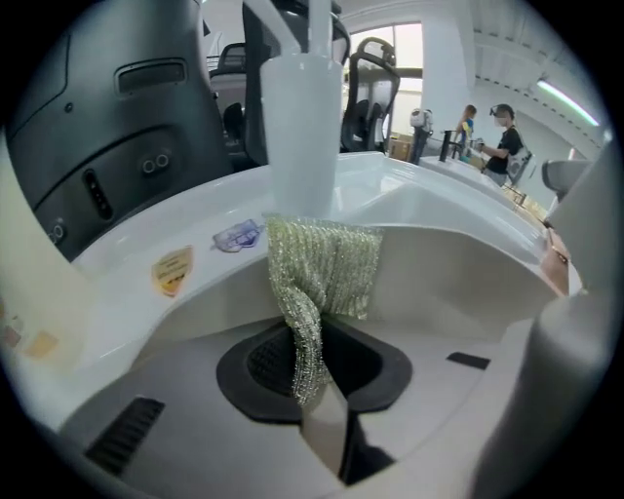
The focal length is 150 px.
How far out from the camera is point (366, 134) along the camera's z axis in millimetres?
761

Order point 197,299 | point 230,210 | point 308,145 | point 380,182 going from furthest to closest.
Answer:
point 380,182, point 230,210, point 308,145, point 197,299

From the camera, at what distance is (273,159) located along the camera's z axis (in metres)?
0.094

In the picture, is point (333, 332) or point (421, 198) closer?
point (333, 332)

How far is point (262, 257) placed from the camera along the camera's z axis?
87 mm

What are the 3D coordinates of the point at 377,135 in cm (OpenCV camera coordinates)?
(44.0, -71.7, 78.0)

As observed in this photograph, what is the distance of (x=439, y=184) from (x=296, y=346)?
0.305 metres

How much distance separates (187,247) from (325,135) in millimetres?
134

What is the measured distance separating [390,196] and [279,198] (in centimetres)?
14.7

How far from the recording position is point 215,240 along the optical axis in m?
0.104

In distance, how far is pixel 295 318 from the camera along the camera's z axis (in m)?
0.083

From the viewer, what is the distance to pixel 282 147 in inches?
3.42

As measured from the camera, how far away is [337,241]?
0.326 feet

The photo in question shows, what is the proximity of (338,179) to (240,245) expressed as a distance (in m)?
0.138

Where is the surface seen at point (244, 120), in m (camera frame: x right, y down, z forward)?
(-0.208, -0.396, 0.357)

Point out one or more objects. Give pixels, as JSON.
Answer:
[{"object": "glittery mesh scrubber", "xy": [322, 264]}]

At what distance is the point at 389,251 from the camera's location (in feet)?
0.375

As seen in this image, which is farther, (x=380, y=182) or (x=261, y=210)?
(x=380, y=182)
